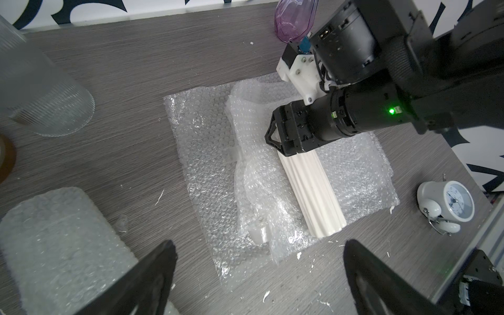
Prompt: If a sideways scanning beam hits the white ribbed vase at (314,191) after the alarm clock at (447,204), is it travelling toward the left or right?
Response: left

Prompt: In a copy of this image mirrored top-to-bottom, is the white ribbed vase at (314,191) to the left or right of the alarm clock at (447,204)?
Response: left

